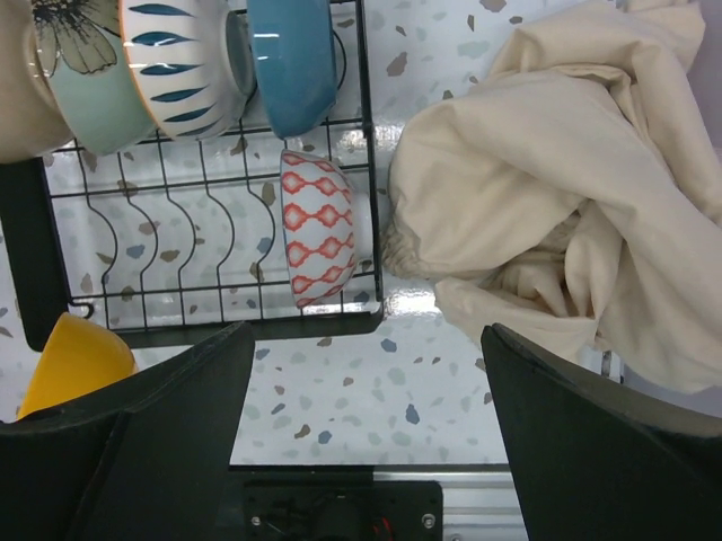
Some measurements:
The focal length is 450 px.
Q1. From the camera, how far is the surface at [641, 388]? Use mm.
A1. 413 mm

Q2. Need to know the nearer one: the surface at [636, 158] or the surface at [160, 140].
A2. the surface at [636, 158]

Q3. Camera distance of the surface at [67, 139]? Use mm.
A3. 325 mm

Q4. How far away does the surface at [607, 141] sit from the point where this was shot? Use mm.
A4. 269 mm

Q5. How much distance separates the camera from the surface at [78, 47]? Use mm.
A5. 261 mm

